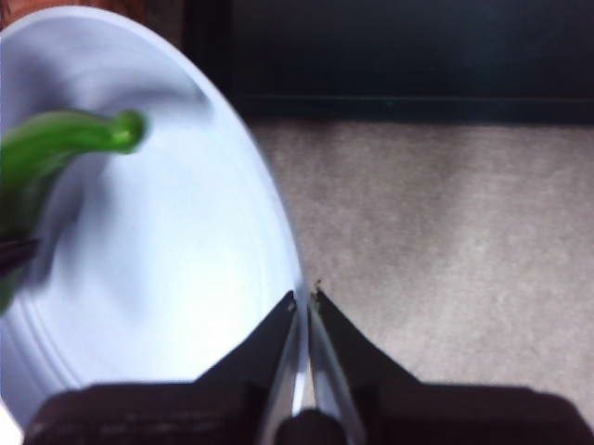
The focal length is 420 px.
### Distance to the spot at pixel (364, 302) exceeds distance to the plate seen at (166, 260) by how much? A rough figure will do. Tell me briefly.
by 5cm

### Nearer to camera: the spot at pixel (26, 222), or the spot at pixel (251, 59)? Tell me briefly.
The nearer one is the spot at pixel (26, 222).

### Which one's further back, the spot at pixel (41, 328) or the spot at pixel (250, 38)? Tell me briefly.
The spot at pixel (250, 38) sits farther back.

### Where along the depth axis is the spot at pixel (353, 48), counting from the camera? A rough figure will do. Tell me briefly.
Approximately 21cm.

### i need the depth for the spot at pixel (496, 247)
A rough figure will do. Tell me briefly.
Roughly 19cm.

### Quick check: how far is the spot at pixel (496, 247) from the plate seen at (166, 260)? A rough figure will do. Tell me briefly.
They're about 15cm apart.

